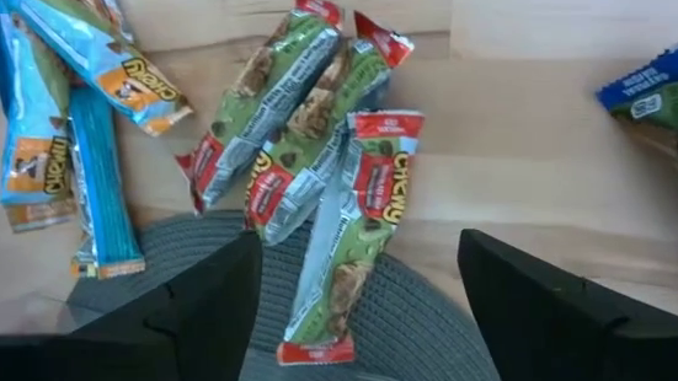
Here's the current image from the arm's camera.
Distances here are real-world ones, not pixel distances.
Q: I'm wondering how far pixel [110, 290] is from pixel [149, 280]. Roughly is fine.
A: approx 4 cm
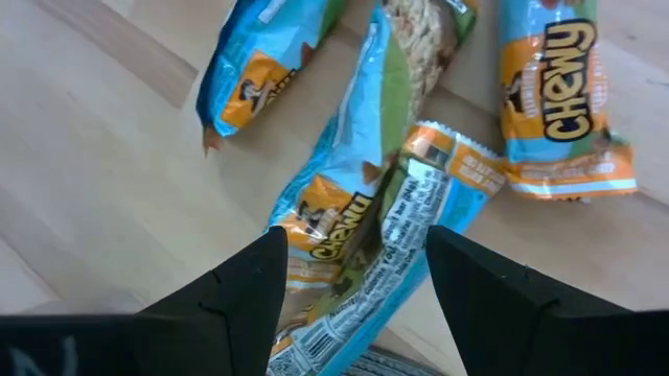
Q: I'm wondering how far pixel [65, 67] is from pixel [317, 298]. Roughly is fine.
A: approx 19 cm
